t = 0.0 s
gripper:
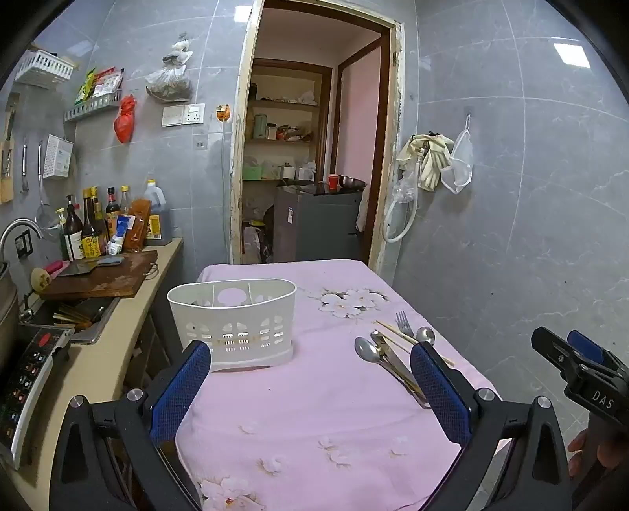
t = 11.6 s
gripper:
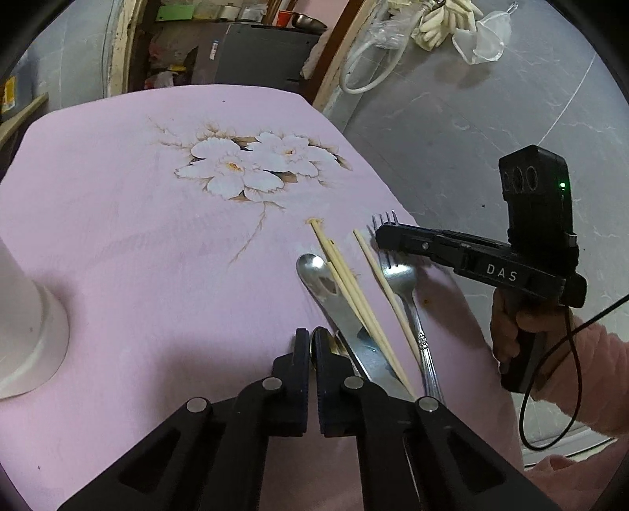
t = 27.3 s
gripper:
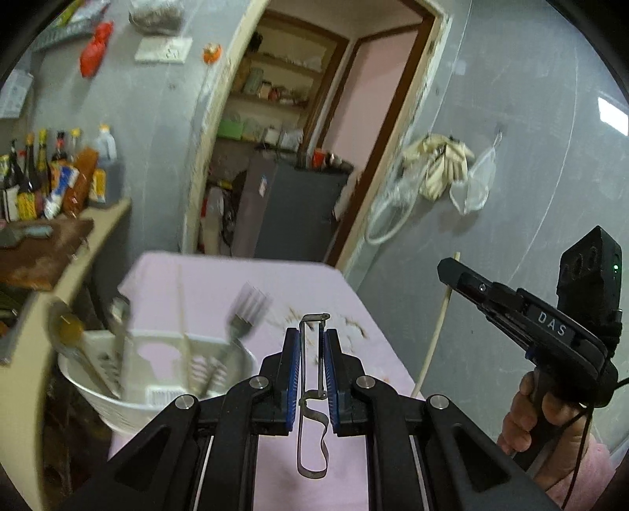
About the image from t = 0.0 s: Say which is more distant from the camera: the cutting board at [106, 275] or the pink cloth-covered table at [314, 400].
cutting board
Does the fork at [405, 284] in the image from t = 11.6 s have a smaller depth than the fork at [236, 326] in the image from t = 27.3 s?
yes
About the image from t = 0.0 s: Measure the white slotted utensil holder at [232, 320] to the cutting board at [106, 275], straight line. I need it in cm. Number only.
49.5
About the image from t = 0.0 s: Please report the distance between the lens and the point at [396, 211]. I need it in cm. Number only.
112.0
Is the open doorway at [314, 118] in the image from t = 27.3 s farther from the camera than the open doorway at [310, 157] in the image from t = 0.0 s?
no
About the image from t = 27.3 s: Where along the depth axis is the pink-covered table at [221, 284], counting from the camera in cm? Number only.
45.8
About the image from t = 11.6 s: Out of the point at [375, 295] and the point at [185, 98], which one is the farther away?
point at [185, 98]
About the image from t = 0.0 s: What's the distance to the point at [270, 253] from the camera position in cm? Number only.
202.2
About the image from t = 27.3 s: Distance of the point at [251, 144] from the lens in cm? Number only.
175.0
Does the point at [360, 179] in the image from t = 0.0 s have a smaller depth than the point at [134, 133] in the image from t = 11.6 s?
no
